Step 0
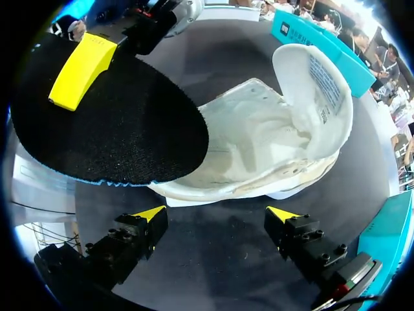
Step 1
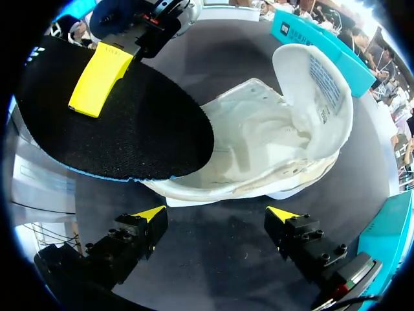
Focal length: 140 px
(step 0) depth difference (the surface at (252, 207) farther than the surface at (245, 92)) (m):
0.072
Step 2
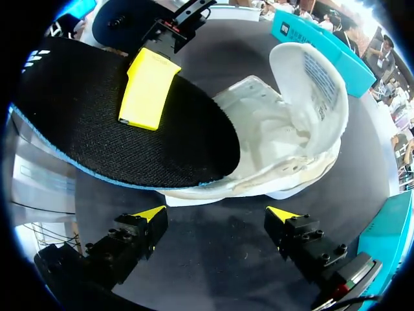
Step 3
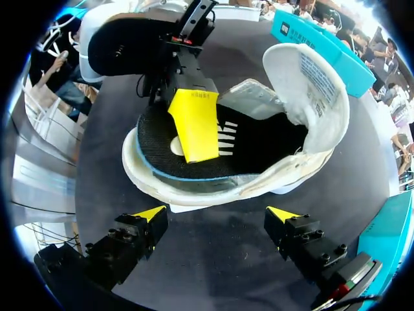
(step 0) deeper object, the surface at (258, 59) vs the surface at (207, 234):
surface at (258, 59)
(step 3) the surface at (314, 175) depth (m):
0.188
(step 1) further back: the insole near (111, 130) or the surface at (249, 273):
surface at (249, 273)
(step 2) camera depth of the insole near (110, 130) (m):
0.044
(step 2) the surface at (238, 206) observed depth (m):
0.178
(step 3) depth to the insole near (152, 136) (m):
0.071
